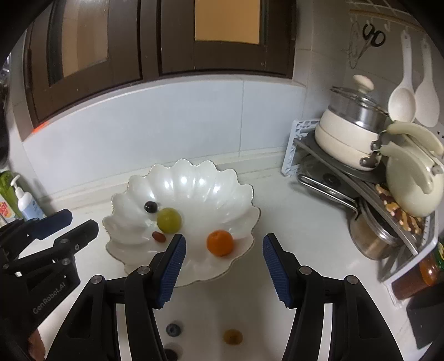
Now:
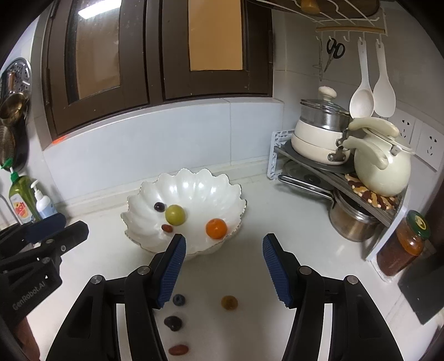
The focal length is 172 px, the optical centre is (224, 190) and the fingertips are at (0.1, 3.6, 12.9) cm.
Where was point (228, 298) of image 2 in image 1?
[232, 334]
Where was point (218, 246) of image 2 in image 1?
[224, 275]
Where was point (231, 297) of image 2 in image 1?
[235, 332]
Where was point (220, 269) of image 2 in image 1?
[223, 294]
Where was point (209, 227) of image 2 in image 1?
[210, 242]
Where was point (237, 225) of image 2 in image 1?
[248, 245]
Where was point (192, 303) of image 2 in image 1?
[189, 333]
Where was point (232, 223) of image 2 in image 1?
[241, 239]
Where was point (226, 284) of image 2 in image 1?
[230, 313]
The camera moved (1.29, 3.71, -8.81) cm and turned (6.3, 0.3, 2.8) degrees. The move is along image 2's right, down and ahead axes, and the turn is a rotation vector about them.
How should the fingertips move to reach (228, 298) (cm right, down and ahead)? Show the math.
Match in image 1: (232, 334)
Lens distortion: too large to triangulate
Depth ≈ 23.9 cm
Right of the camera ≈ 0.7 cm
Down from the camera ≈ 17.5 cm
From the fingertips = (right, down, depth) - fingertips = (0.7, 17.5, 23.9) - (0.1, 3.6, 12.9) = (0.6, 13.9, 11.0) cm
Between the fingers? no
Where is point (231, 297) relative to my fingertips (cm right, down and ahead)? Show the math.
Match in image 1: (235, 332)
Lens distortion: too large to triangulate
Depth ≈ 24.2 cm
Right of the camera ≈ 1.2 cm
Down from the camera ≈ 17.5 cm
From the fingertips = (right, down, depth) - fingertips = (1.2, 17.5, 24.2) - (0.1, 3.6, 12.9) = (1.1, 13.9, 11.3) cm
Between the fingers? no
